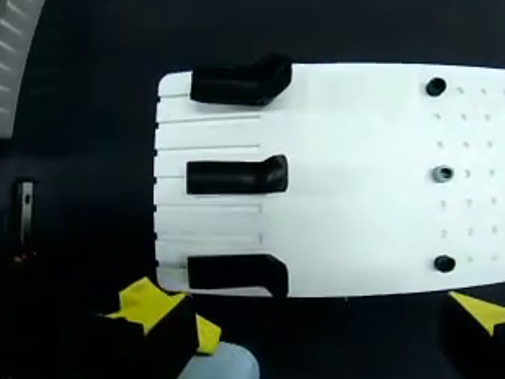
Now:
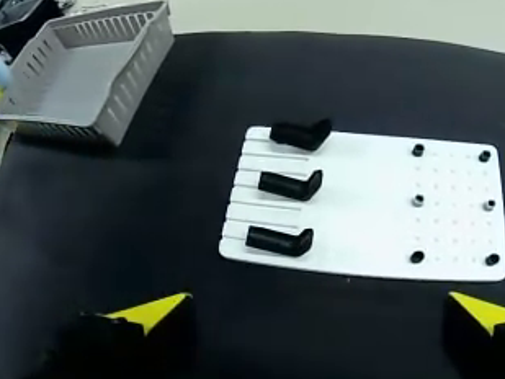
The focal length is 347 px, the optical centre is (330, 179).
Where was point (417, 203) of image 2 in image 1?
[441, 176]
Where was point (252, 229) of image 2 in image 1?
[192, 259]
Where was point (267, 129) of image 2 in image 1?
[186, 77]
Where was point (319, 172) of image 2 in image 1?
[280, 157]
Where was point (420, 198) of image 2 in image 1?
[445, 168]
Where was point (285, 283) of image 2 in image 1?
[259, 318]
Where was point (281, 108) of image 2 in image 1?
[206, 39]
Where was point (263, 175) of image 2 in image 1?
[192, 168]
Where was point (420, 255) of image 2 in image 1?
[450, 260]
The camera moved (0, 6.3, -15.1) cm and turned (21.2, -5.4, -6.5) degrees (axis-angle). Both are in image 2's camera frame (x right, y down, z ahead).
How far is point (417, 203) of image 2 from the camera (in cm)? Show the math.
In image 1: (441, 176)
Lens distortion: small
Corrected for the turn = (441, 176) rotated by (-21.2, 5.4, 6.5) degrees = (481, 329)
Shift in y = 329 - 203 = 126 px
Pixels from centre = 329 - 179 = 150 px
Depth = (focal length * move down - pixels from centre * move ahead) / shift = (347 * 6.3 - 150 * (-15.1)) / 126 = (2186.1 - (-2265)) / 126 = 4451.1 / 126 = 35.3 cm
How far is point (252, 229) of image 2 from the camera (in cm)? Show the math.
In image 1: (192, 259)
Lens distortion: too large to triangulate
Depth by eye ~ 32.1 cm
